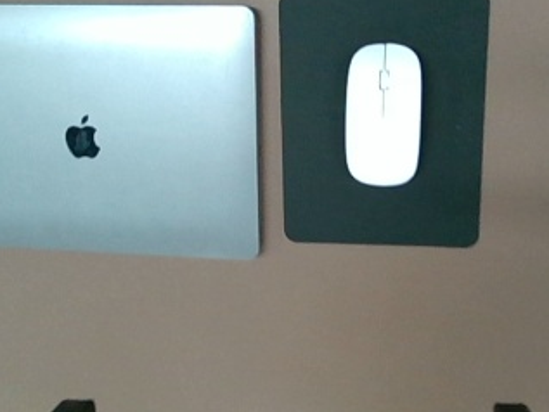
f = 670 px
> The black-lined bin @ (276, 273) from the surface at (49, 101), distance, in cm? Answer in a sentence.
No black-lined bin in view, so I can't say.
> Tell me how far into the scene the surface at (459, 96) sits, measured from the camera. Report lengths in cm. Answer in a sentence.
From where the picture was taken, the surface at (459, 96) is about 51.8 cm away.
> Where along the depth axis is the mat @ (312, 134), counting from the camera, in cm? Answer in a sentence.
The distance between the lens and the mat @ (312, 134) is 55.0 cm.
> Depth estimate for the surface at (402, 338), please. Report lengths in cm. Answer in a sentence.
The surface at (402, 338) has a depth from the camera of 58.6 cm.
